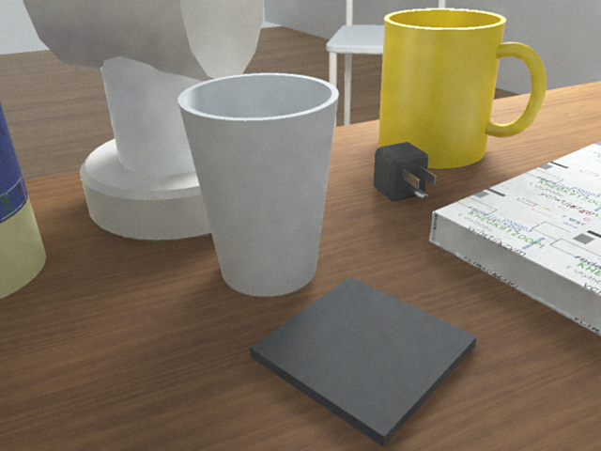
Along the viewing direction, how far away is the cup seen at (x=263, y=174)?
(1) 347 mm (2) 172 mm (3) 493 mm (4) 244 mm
(4) 244 mm

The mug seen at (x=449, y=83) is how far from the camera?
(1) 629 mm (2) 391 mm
(2) 391 mm

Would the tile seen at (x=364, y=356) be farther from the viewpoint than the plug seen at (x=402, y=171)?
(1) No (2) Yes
(1) No

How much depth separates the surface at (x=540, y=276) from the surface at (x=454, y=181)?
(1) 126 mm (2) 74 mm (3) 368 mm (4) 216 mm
(1) 126 mm

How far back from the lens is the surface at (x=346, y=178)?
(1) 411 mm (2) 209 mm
(1) 411 mm

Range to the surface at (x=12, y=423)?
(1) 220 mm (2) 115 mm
(1) 220 mm

